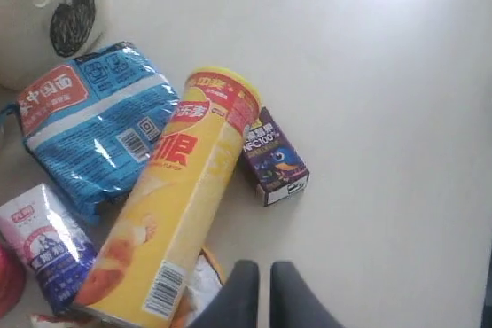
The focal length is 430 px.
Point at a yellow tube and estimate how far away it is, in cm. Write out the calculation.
Position in the image: (172, 213)
Edges: (119, 322), (241, 77)
Span in pixels = √((241 − 119)² + (322 − 77)²) = 274 px
Real span ≈ 20.8 cm
Distance = focal length × real span ÷ span in pixels = 430 × 20.8 ÷ 274 = 32.6 cm
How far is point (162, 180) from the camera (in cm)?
31.7
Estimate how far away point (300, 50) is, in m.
0.504
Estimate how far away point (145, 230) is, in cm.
30.3
